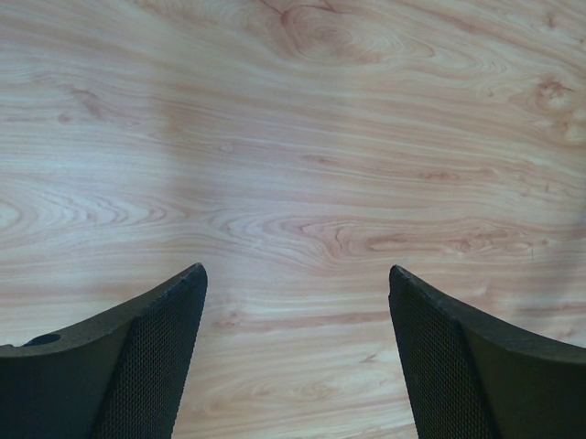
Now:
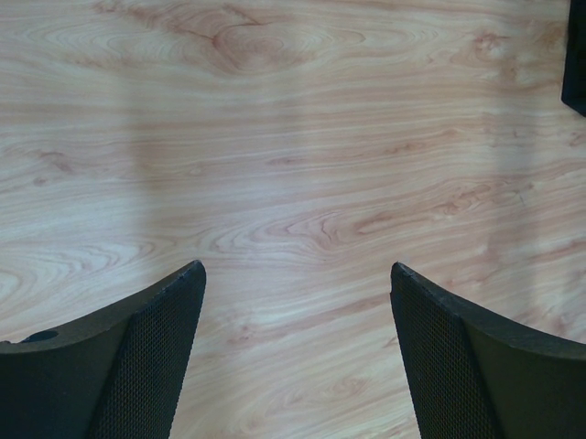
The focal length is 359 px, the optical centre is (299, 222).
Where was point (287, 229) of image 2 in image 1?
[302, 228]
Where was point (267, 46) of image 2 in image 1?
[335, 36]
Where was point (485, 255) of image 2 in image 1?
[482, 297]
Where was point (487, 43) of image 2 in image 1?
[550, 91]
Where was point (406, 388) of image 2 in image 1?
[369, 403]
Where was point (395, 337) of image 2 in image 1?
[374, 354]
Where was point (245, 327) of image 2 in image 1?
[234, 314]
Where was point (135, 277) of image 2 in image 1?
[138, 240]
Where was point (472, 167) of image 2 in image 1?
[497, 211]
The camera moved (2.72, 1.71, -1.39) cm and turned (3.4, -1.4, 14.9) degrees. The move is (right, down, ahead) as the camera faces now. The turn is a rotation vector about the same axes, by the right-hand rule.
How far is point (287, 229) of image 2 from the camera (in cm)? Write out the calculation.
Match in image 1: (302, 228)
Lens distortion: small
Without the rotation = (302, 228) rotated by (-3.4, 1.4, -14.9) degrees = (315, 247)
Disparity in x = 315 - 287 = 28 px
Pixels from centre = 315 - 299 = 16 px
Depth = (focal length * move right - pixels from centre * move ahead) / disparity = (359 * 2.72 - 16 * (-1.39)) / 28 = (976.48 - (-22.24)) / 28 = 998.72 / 28 = 35.7 cm
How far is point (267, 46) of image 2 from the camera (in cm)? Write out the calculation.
Match in image 1: (335, 36)
Lens distortion: small
Without the rotation = (335, 36) rotated by (-3.4, 1.4, -14.9) degrees = (298, 58)
Disparity in x = 298 - 267 = 31 px
Pixels from centre = 298 - 299 = -1 px
Depth = (focal length * move right - pixels from centre * move ahead) / disparity = (359 * 2.72 - (-1) * (-1.39)) / 31 = (976.48 - 1.39) / 31 = 975.09 / 31 = 31.5 cm
